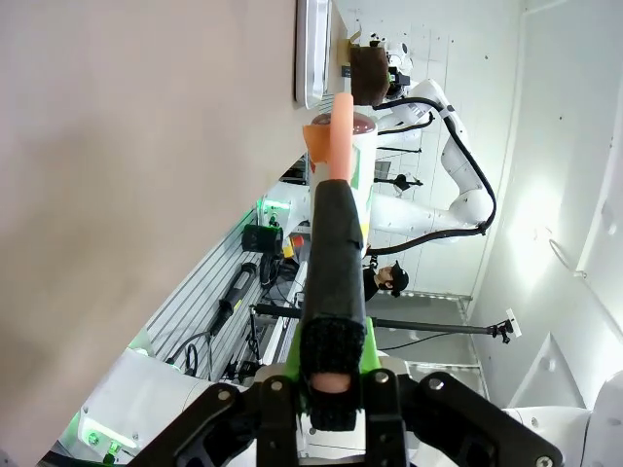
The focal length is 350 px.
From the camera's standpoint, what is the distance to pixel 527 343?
2.85 meters

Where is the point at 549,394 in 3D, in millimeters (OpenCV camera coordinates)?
(1873, 1157, 2256)

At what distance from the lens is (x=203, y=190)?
15.42 inches

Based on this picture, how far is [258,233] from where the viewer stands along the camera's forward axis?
0.99 meters

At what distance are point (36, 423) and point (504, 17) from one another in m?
4.89

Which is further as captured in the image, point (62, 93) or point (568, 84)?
point (568, 84)

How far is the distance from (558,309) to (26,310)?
10.282ft

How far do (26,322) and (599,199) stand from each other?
9.259 ft

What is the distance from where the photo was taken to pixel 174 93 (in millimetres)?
292

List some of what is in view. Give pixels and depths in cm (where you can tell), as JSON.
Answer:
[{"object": "white bottle", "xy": [355, 157]}, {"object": "table", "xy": [128, 146], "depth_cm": 24.0}]

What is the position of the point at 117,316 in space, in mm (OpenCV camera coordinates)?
(-166, 54, 255)

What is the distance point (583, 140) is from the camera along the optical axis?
7.098ft

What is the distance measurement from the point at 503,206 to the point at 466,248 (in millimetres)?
783

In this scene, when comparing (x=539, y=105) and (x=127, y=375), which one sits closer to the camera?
(x=127, y=375)

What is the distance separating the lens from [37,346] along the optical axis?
165mm

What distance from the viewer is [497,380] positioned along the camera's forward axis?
3.31m

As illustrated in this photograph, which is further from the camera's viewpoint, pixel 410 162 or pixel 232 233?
pixel 410 162

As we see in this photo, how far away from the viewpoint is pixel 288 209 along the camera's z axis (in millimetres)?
1090
